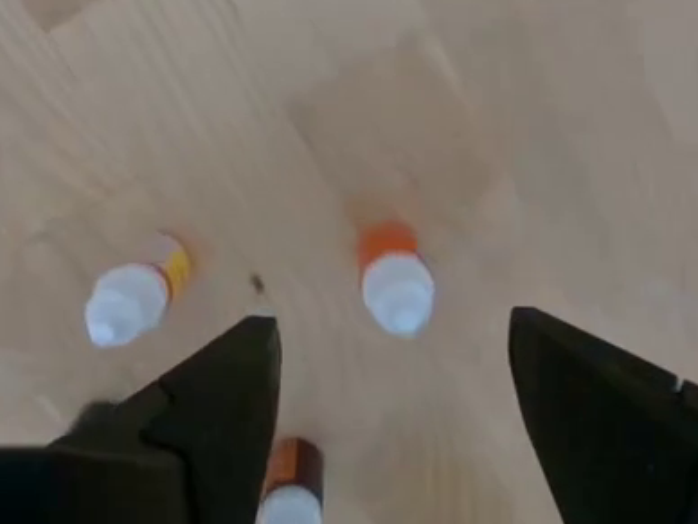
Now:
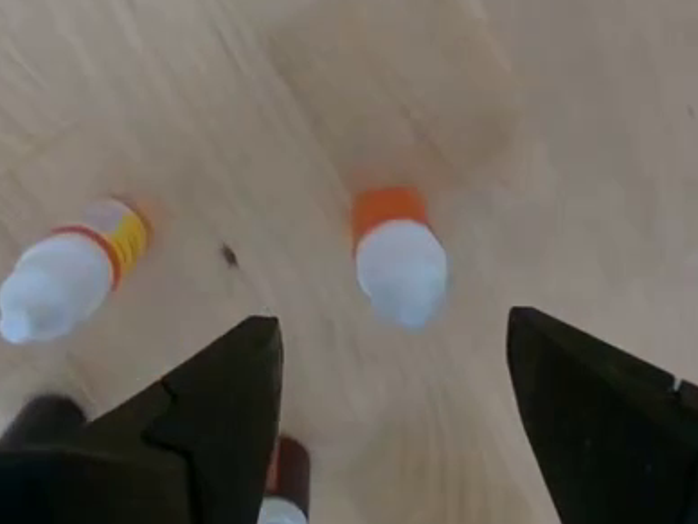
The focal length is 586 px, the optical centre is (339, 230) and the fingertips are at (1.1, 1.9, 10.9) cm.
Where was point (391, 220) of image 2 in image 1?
[390, 253]
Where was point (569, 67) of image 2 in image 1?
[533, 133]
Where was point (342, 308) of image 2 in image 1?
[351, 327]
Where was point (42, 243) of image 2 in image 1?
[113, 271]
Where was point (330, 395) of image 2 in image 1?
[339, 400]
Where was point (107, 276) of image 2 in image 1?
[163, 297]
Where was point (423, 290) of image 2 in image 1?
[418, 311]
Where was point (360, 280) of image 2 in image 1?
[366, 303]
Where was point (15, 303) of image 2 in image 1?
[100, 319]
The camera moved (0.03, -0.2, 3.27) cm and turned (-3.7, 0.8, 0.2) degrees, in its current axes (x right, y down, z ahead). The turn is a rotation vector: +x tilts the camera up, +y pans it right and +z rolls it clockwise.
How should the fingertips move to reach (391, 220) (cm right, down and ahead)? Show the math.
In image 1: (390, 253)
Lens distortion: small
Without the rotation = (390, 253) rotated by (3.7, -0.8, -0.2) degrees = (382, 215)
Disparity in x = 382 - 391 = -9 px, too small to triangulate
Depth by eye ≈ 12.3 cm
Right of the camera = (x - centre x) × depth / focal length = (391 - 339) × 12.3 / 586 = 1.1 cm
Down from the camera = (y - centre y) × depth / focal length = (220 - 230) × 12.3 / 586 = -0.2 cm
Offset = (right, down, depth) - fingertips = (1.1, -0.2, 12.3) - (1.1, 1.9, 10.9) = (0.0, -2.1, 1.4) cm
Would closing now pinch that exact spot? no
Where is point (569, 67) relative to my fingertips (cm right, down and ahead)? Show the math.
In image 1: (533, 133)
Lens distortion: small
Without the rotation = (533, 133) rotated by (3.7, -0.8, -0.2) degrees = (526, 94)
Disparity in x = 526 - 569 = -43 px
Pixels from centre = 526 - 339 = 187 px
Depth = (focal length × move right - pixels from centre × move ahead) / disparity = (586 × 0.03 - 187 × 3.27) / (-43) = (17.58 - 611.49) / (-43) = -593.91 / (-43) = 13.8 cm
Right of the camera = (x - centre x) × depth / focal length = (569 - 339) × 13.8 / 586 = 5.4 cm
Down from the camera = (y - centre y) × depth / focal length = (67 - 230) × 13.8 / 586 = -3.8 cm
Offset = (right, down, depth) - fingertips = (5.4, -3.8, 13.8) - (1.1, 1.9, 10.9) = (4.3, -5.7, 2.9) cm
Would closing now pinch that exact spot? no
